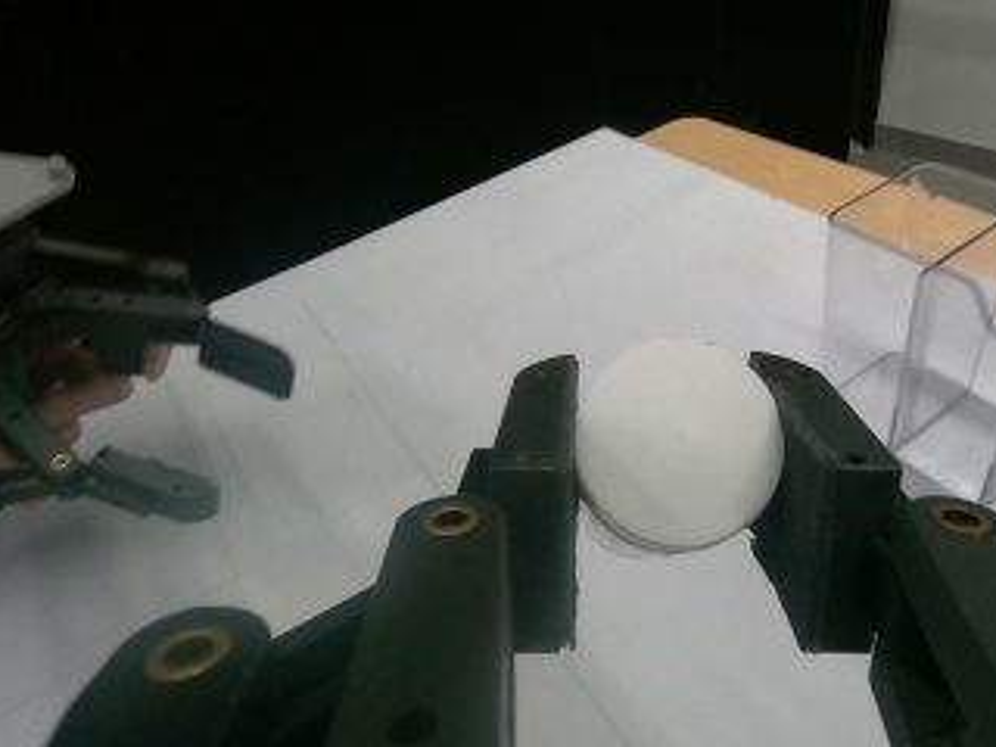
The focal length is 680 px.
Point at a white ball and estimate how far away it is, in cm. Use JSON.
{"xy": [680, 431], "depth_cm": 8.6}
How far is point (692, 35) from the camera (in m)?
1.279
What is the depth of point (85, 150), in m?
0.707
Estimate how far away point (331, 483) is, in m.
0.330
